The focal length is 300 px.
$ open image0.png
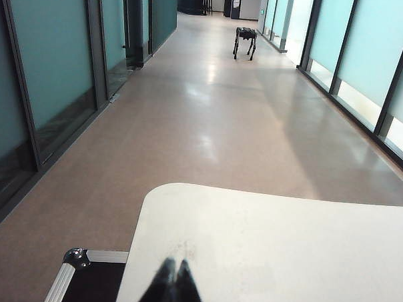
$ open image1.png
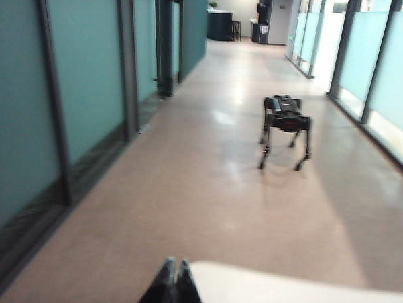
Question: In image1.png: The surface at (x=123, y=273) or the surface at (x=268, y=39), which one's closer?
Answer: The surface at (x=123, y=273)

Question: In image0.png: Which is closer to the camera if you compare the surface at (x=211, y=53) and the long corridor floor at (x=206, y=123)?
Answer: The long corridor floor at (x=206, y=123)

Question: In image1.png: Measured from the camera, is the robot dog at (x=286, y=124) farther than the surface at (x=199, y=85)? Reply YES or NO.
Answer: NO

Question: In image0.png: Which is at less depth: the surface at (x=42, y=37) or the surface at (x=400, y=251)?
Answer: The surface at (x=400, y=251)

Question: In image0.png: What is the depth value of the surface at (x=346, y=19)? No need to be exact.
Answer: 2.8 meters

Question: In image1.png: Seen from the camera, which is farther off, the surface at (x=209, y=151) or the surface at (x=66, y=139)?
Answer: The surface at (x=209, y=151)

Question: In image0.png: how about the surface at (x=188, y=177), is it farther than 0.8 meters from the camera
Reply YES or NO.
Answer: YES

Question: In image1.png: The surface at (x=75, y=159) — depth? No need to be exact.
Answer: 1.7 meters

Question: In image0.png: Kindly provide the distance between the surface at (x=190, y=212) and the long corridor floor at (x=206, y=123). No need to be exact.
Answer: 2.0 meters

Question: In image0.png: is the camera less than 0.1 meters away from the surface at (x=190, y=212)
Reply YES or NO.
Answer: NO

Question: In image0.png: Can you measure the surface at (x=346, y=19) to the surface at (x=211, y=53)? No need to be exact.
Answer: 2.2 meters

